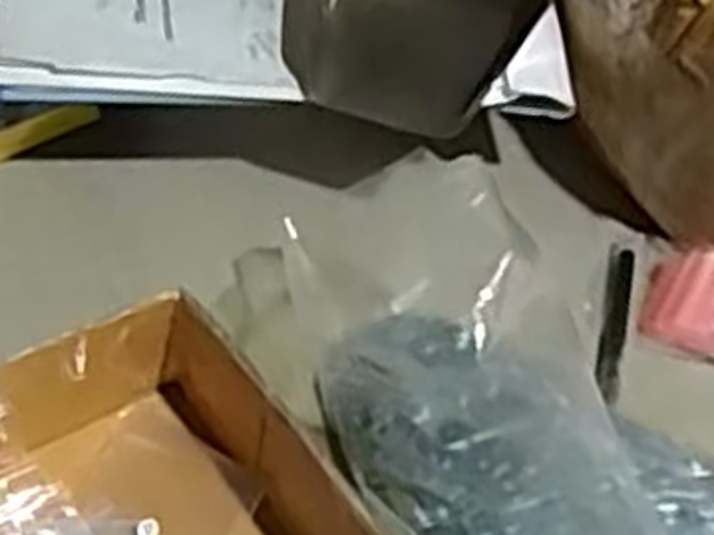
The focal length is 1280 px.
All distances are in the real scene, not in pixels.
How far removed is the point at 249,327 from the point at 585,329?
0.177m

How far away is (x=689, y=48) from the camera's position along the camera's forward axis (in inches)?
26.60

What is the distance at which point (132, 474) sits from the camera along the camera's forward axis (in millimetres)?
608

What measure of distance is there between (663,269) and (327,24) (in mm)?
227

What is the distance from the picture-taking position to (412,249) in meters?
0.673

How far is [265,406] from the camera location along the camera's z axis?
1.868 feet

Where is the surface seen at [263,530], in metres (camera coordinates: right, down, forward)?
(-0.044, 0.123, 0.596)

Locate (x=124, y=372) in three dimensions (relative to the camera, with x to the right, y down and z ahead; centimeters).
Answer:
(-11.5, 5.2, 62.5)

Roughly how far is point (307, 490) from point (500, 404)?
0.104 meters

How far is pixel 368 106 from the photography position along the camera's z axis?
2.295ft

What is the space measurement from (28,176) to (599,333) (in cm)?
33.1

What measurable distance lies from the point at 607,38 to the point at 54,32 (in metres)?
0.293

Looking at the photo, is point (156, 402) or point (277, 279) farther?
point (277, 279)

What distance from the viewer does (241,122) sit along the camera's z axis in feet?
2.481

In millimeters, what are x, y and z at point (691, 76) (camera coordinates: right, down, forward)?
(161, -93, 682)

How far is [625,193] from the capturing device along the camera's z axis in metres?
0.759

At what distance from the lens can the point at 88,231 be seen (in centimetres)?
70.5

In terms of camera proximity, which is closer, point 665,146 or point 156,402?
point 156,402

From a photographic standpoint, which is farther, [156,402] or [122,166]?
[122,166]

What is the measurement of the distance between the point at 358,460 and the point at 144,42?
0.257m

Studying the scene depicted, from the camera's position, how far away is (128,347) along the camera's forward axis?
62.1cm
